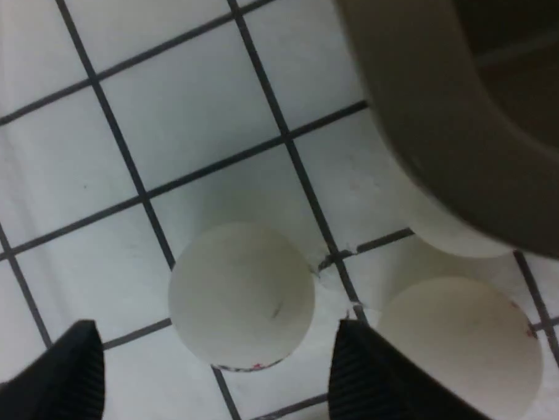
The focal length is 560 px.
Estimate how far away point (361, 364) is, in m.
0.097
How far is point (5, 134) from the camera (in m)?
0.175
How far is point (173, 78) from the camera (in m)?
0.168
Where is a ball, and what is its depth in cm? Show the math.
Location: (242, 295)
Edge pixels: (222, 224), (266, 368)
Size in pixels = √((266 − 222)² + (368 − 224)²) = 151 px
True size ≈ 3.9 cm
Depth = focal length × true size / size in pixels = 560 × 3.9 / 151 = 14.5 cm
